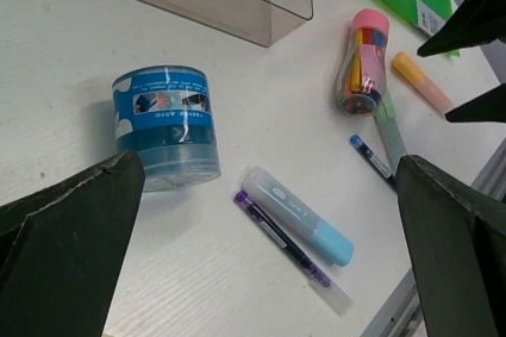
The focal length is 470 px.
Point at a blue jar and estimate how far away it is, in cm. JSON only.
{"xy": [164, 119], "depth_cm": 28.6}
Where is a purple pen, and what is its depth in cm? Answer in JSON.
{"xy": [320, 280], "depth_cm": 39.0}
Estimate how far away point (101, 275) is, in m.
0.120
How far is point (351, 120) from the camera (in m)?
0.492
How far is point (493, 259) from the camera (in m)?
0.081
